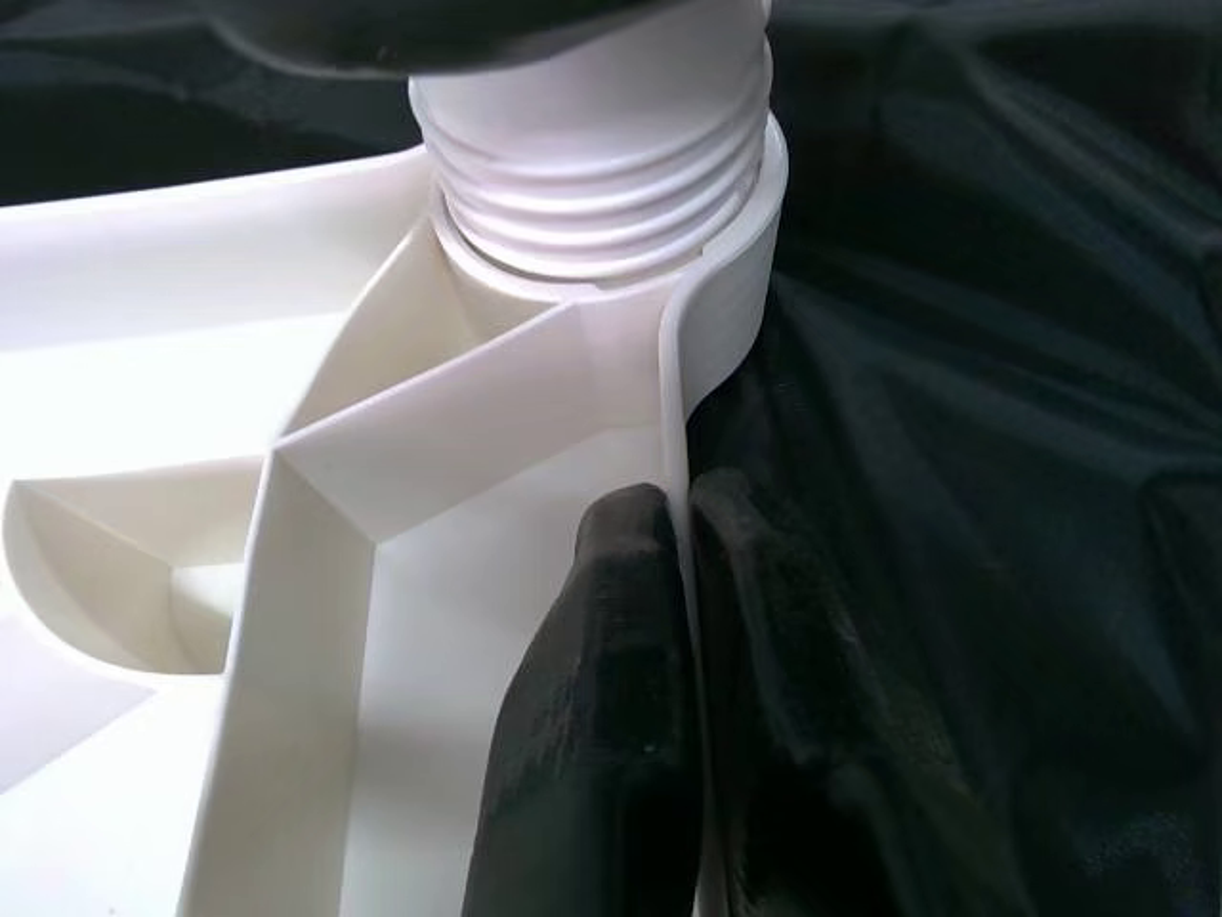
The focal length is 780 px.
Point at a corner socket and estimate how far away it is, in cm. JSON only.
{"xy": [611, 180], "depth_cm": 9.9}
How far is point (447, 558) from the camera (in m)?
0.139
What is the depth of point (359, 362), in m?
0.138
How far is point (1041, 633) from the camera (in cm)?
12.0
